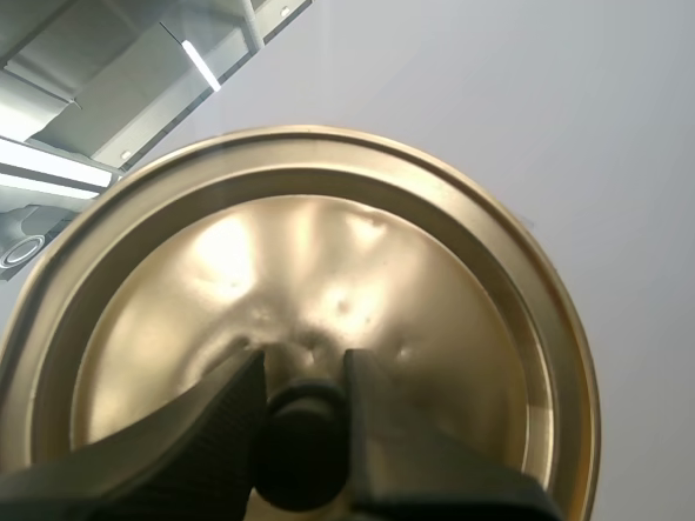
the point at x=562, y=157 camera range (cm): 36.4
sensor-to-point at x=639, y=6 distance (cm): 38.4
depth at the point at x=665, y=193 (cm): 35.7
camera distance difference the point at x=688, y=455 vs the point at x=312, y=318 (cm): 23.6
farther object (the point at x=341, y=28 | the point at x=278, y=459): point at x=341, y=28
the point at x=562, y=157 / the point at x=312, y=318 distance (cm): 31.2
